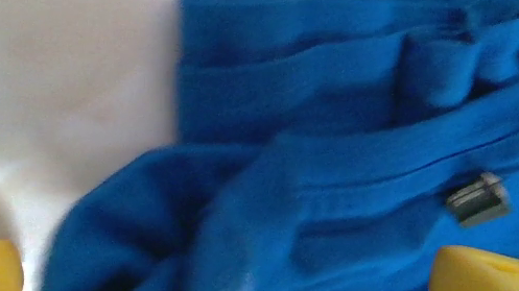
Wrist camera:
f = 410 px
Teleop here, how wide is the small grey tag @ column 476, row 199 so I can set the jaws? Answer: 1.7 centimeters
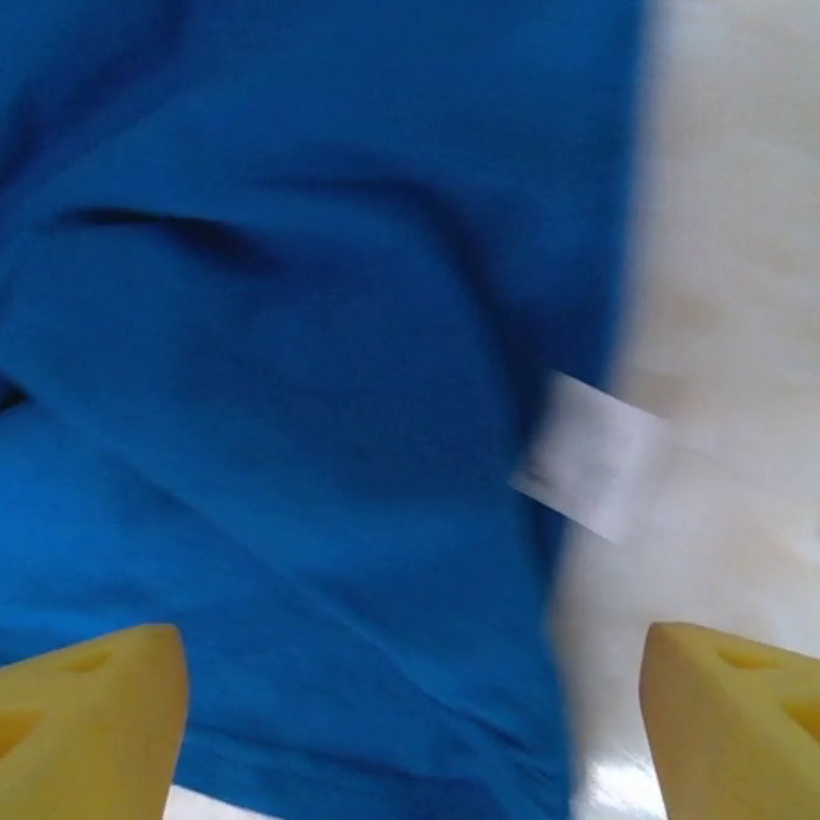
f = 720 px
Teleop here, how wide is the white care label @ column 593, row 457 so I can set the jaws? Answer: 3.2 centimeters
